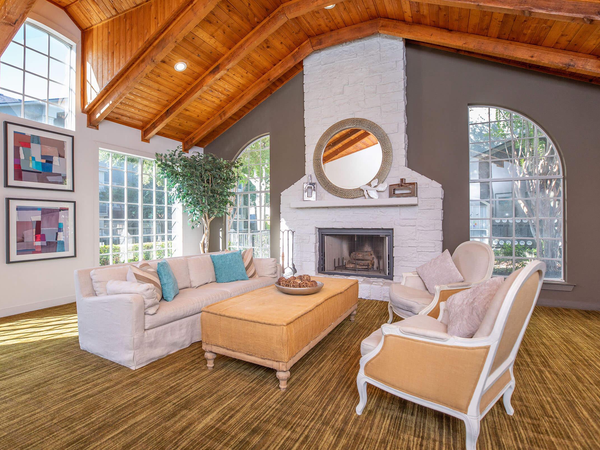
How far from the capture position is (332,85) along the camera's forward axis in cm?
520

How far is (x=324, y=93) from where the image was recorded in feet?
17.3

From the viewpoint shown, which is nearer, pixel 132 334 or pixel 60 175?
pixel 132 334

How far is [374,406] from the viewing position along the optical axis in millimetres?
2019

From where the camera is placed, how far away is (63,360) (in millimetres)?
2592

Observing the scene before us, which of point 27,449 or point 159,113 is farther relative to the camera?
point 159,113

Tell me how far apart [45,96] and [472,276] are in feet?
18.8

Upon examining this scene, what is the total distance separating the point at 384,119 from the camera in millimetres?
4867

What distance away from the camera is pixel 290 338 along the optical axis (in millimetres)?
2184

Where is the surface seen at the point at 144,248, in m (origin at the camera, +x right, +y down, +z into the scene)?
(-2.80, 0.42, 5.66)

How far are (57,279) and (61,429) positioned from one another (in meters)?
3.32

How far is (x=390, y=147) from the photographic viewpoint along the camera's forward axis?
15.8 ft

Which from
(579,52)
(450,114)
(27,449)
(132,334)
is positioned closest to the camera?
(27,449)

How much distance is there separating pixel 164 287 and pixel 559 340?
375cm

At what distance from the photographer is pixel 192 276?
3.51 m

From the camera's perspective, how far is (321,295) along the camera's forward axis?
2.93 metres

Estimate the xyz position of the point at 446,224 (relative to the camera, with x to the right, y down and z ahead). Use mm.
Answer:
(2110, -5, 4766)

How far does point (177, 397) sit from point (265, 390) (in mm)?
576

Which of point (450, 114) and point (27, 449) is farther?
point (450, 114)

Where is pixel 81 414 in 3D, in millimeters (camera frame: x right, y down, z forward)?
(-1299, 1128, 1861)

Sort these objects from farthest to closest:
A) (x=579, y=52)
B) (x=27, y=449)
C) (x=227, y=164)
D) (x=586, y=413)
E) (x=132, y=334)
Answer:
(x=227, y=164) > (x=579, y=52) > (x=132, y=334) > (x=586, y=413) > (x=27, y=449)

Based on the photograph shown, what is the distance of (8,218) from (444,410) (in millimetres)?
4893

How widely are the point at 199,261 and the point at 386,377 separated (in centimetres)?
251
